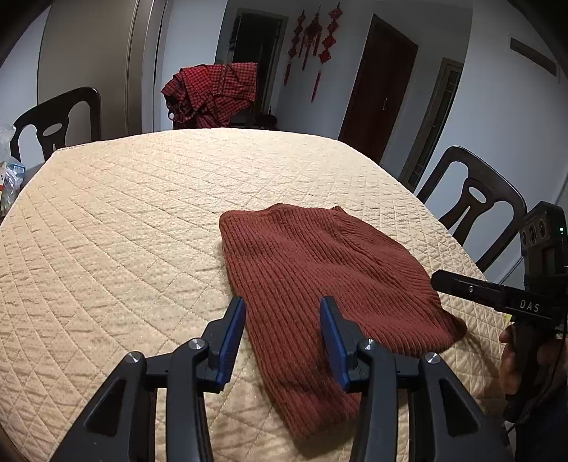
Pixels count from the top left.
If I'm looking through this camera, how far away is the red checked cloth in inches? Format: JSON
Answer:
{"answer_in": 36}
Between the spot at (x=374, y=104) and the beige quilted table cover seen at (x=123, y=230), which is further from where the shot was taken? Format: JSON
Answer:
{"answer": "spot at (x=374, y=104)"}
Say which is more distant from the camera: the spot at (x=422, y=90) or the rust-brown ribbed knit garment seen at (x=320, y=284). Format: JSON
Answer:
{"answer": "spot at (x=422, y=90)"}
